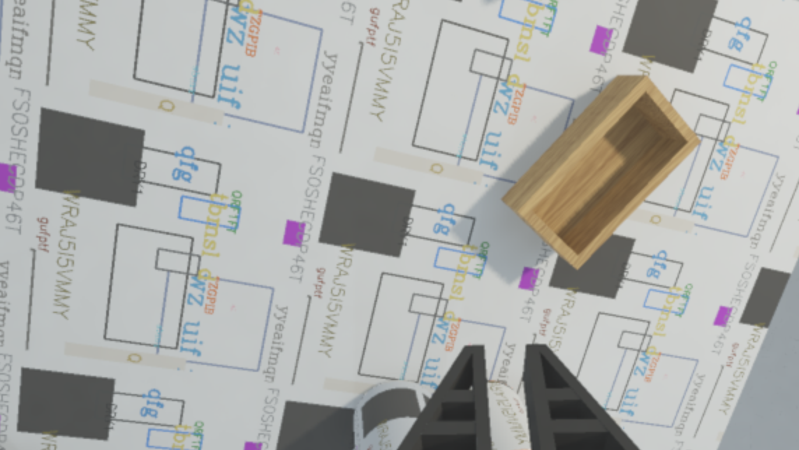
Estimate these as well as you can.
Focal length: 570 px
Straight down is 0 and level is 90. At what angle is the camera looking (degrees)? 15
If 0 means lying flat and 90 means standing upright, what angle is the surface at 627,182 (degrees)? 89
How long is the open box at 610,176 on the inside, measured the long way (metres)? 0.118
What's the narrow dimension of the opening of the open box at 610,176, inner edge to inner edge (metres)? 0.054
